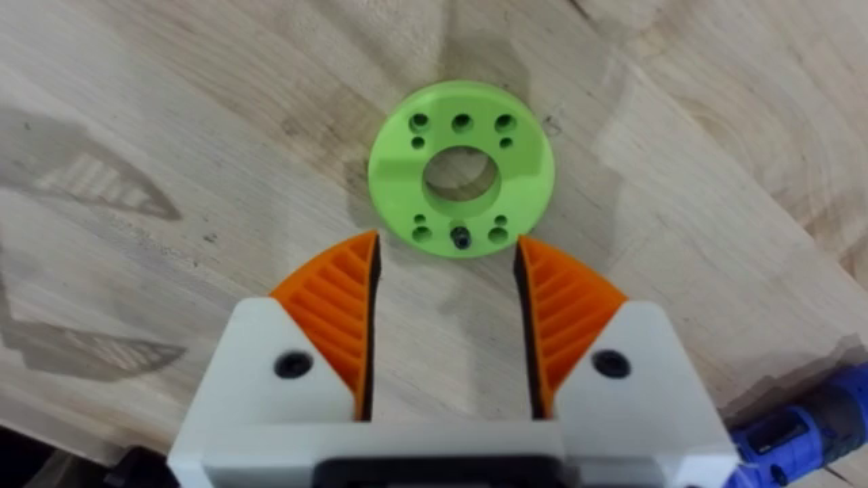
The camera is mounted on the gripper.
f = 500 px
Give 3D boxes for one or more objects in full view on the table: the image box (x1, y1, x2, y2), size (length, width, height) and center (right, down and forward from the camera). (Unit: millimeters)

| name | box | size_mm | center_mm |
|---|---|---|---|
| green round plastic disc | [368, 81, 555, 258] | [84, 84, 21] | [13, -36, 239] |

